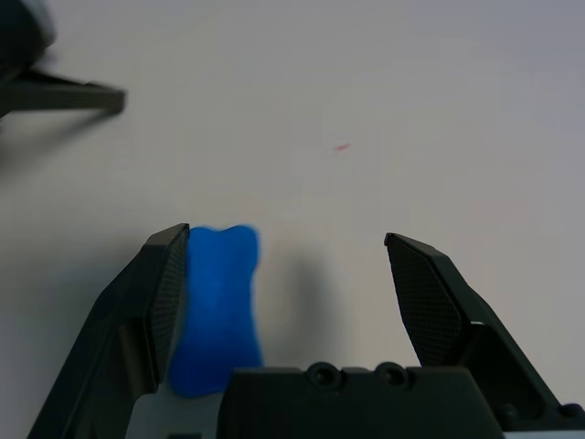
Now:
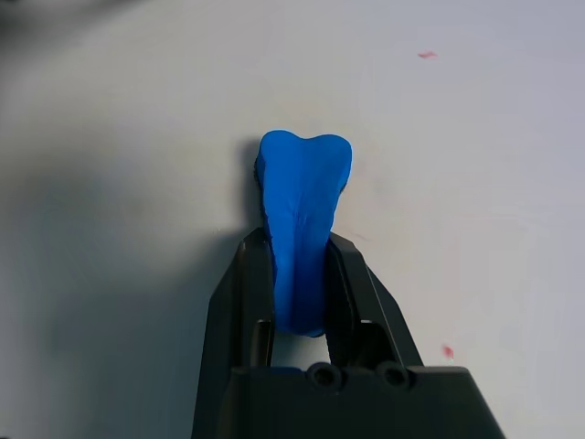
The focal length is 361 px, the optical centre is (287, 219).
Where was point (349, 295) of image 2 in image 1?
on the gripper
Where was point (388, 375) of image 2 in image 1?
on the gripper
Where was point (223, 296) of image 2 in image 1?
on the gripper
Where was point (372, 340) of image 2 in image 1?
on the gripper
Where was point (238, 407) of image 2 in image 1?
on the gripper
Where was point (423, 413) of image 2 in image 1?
on the gripper
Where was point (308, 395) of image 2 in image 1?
on the gripper
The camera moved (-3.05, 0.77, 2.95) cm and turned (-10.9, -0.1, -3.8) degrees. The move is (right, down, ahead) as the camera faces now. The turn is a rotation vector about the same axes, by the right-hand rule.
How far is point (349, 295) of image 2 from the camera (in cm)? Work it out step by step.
Same point in image 1: it moves with the camera, so can't triangulate
Depth by eye ≈ 9.4 cm
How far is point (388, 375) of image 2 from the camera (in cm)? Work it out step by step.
Same point in image 1: it moves with the camera, so can't triangulate
Depth by eye ≈ 6.7 cm
